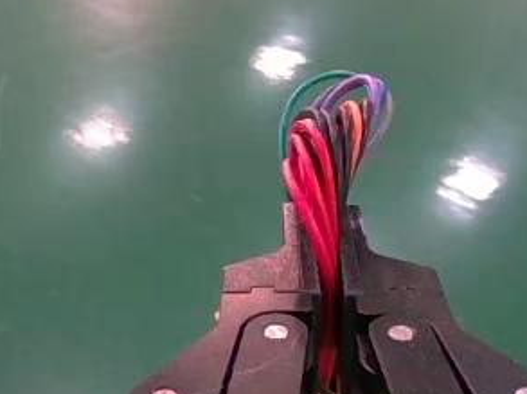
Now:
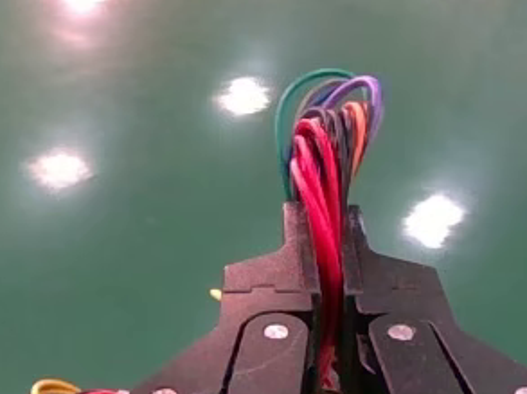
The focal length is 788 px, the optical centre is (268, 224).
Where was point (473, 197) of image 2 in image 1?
[507, 169]
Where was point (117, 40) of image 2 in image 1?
[157, 16]
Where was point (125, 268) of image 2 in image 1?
[166, 241]
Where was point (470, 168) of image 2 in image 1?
[504, 139]
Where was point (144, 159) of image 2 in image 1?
[185, 133]
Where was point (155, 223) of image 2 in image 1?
[195, 197]
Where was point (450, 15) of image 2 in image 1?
out of view
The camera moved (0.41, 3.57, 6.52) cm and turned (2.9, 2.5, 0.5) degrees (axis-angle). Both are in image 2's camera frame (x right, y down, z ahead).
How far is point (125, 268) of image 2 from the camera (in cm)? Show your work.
In image 1: (166, 241)
Lens distortion: small
Corrected for the turn = (166, 241) rotated by (-2.9, -2.5, -0.5) degrees = (131, 282)
Shift in y = 282 − 268 = 14 px
Pixels from centre = 282 − 224 = 58 px
Depth = (focal length × move down − pixels from centre × move ahead) ÷ shift = (788 × 3.57 − 58 × 6.52) ÷ 14 = (2813.16 − 378.16) ÷ 14 = 2435 ÷ 14 = 173.9 cm
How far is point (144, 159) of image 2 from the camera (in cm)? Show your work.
In image 1: (185, 133)
Lens distortion: small
Corrected for the turn = (185, 133) rotated by (-2.9, -2.5, -0.5) degrees = (150, 174)
Shift in y = 174 − 159 = 15 px
Pixels from centre = 174 − 224 = -50 px
Depth = (focal length × move down − pixels from centre × move ahead) ÷ shift = (788 × 3.57 − (-50) × 6.52) ÷ 15 = (2813.16 − (-326)) ÷ 15 = 3139.16 ÷ 15 = 209.3 cm
